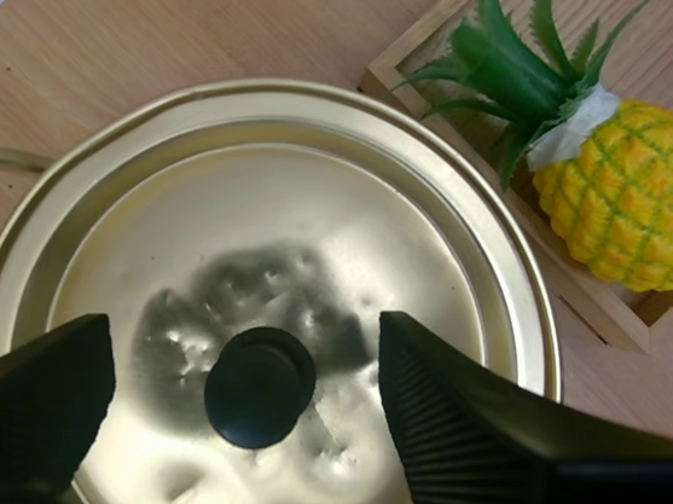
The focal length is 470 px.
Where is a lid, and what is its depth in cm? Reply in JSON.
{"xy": [262, 216], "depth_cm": 14.0}
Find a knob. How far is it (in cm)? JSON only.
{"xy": [260, 387], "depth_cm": 10.8}
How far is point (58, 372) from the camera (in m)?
0.09
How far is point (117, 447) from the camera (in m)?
0.13
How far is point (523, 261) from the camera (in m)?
0.14
